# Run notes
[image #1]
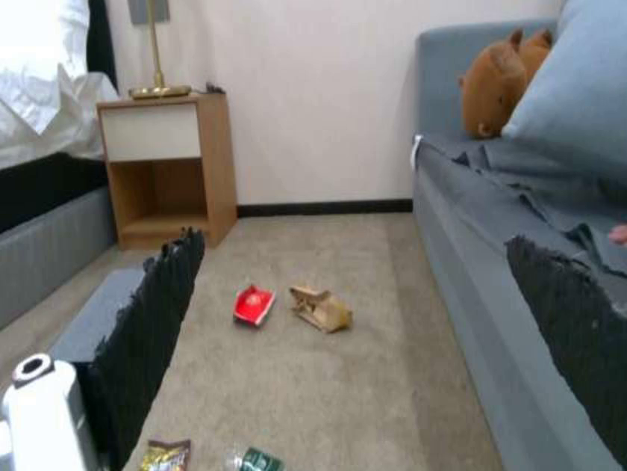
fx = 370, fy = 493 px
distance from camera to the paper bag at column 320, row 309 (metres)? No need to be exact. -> Roughly 0.9 metres.
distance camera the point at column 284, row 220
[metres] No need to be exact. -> Roughly 1.7 metres.
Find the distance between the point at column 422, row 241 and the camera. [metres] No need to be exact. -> Roughly 1.3 metres.
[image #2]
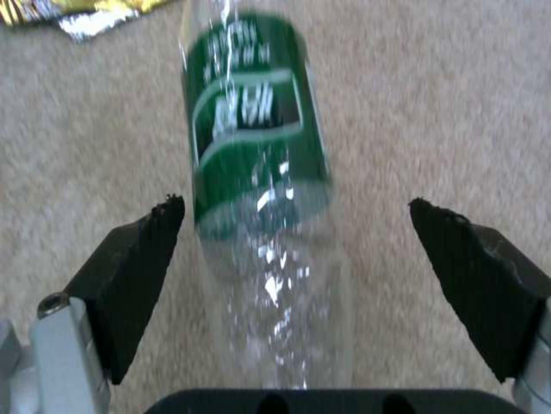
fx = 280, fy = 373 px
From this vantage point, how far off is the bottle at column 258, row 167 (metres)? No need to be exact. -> Roughly 0.1 metres.
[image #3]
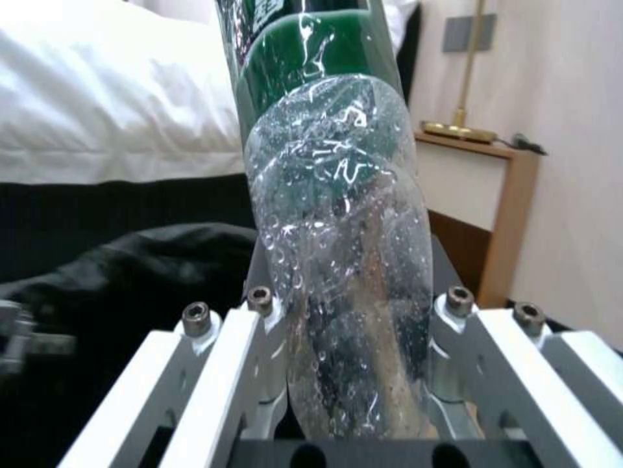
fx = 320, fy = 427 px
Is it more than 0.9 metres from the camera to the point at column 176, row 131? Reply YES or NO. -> NO.
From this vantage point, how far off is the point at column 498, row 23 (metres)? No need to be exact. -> Roughly 1.1 metres.
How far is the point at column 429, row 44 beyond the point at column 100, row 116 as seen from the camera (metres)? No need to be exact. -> Roughly 0.8 metres.
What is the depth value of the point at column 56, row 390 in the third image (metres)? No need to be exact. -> Roughly 0.2 metres.
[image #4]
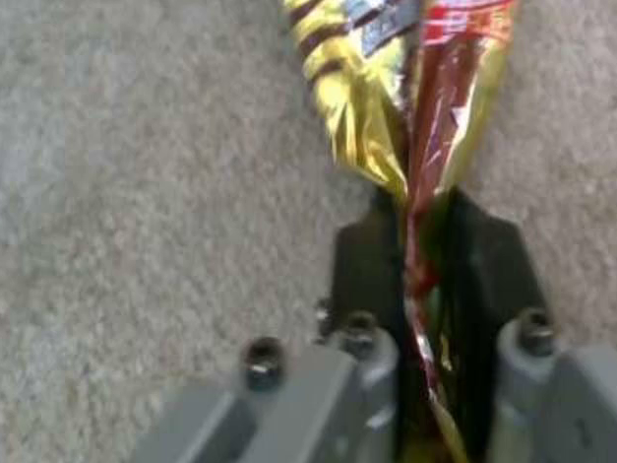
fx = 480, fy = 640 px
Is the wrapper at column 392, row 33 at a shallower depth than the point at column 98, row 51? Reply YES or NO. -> YES.
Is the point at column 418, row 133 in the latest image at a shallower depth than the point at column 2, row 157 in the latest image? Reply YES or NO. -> YES.
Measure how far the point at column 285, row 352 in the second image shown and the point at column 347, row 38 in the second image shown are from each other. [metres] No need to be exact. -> Roughly 0.2 metres.
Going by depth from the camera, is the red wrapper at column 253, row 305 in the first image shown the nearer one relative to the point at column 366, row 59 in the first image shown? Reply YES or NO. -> YES.
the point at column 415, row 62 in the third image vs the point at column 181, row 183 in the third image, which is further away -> The point at column 415, row 62 in the third image.
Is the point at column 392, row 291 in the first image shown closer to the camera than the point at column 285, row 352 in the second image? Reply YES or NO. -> NO.
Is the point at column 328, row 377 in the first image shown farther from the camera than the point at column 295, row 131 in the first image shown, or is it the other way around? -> The point at column 295, row 131 in the first image shown.
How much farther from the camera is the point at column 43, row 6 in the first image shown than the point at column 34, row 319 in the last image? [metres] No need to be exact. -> 1.3 metres.
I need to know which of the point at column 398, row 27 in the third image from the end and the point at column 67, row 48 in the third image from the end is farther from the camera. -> The point at column 398, row 27 in the third image from the end.
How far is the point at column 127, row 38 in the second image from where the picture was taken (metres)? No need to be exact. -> Roughly 0.2 metres.
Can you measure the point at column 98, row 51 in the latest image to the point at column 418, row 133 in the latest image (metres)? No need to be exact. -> Roughly 0.1 metres.
